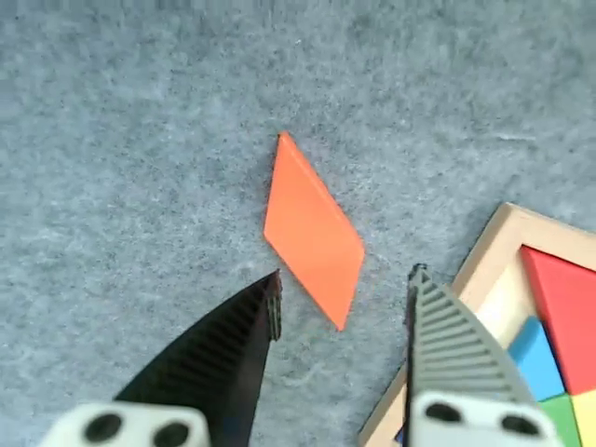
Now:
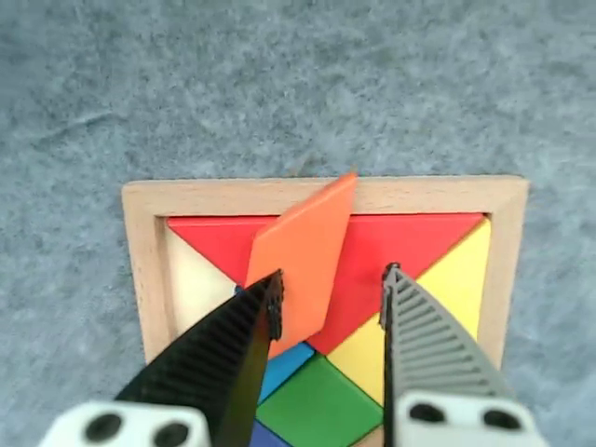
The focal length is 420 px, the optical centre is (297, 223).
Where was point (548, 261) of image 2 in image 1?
out of view
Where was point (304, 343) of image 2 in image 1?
[564, 380]
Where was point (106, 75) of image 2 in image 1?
[543, 106]
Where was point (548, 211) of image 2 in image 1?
out of view
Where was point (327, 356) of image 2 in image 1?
[574, 395]
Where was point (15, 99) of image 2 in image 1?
[451, 92]
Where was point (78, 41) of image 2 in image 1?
[541, 68]
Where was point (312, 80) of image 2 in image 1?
out of view
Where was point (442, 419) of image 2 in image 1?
on the gripper
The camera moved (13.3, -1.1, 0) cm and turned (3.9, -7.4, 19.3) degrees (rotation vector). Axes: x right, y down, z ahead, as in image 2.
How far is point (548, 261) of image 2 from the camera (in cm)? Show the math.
In image 1: out of view, so can't triangulate
Depth ≈ 13.9 cm
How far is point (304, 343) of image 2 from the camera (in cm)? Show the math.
In image 1: (564, 380)
Lens distortion: small
Corrected for the turn = (564, 380) rotated by (-3.9, 7.4, -19.3) degrees = (703, 311)
Shift in x = 703 - 304 = 399 px
Pixels from centre = 703 - 297 = 406 px
Depth = (focal length · move right - pixels from centre · move ahead) / shift = (420 · 13.3 - 406 · 0) / 399 = (5586 - 0) / 399 = 5586 / 399 = 14.0 cm
